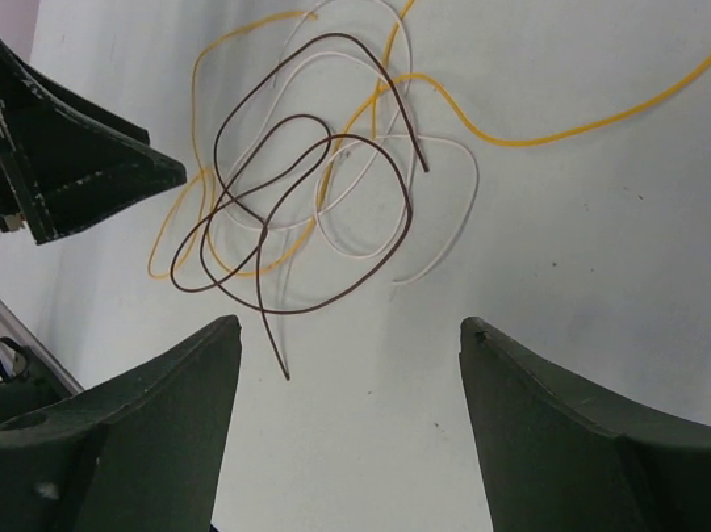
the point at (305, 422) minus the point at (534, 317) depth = 8 cm
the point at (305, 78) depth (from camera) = 31 cm
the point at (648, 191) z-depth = 18 cm
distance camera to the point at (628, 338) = 19 cm
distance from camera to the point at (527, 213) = 21 cm
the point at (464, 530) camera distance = 22 cm
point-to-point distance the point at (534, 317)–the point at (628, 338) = 4 cm
